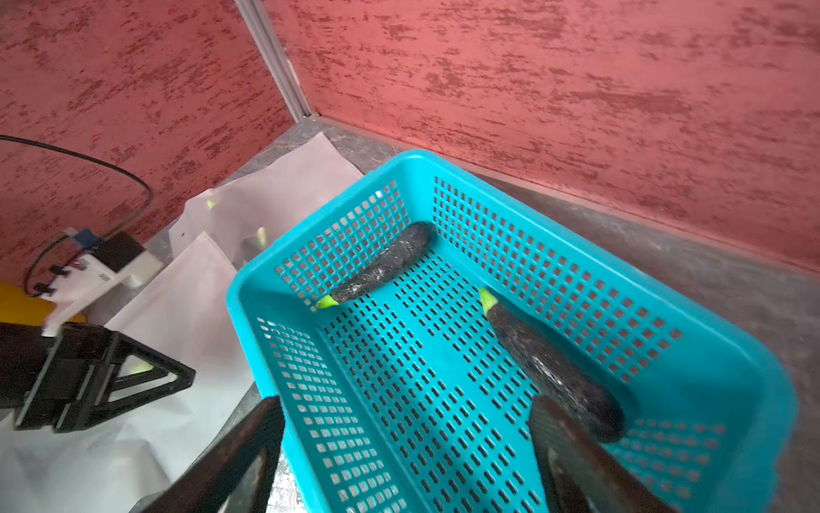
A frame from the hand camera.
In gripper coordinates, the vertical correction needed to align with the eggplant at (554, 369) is 10.6 centimetres down.
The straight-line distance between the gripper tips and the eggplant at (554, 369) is 20.2 centimetres.
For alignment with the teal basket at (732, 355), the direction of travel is right.
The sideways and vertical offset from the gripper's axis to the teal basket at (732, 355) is 20.1 centimetres right and 4.5 centimetres down.
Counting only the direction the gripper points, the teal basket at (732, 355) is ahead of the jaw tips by 7.0 centimetres.
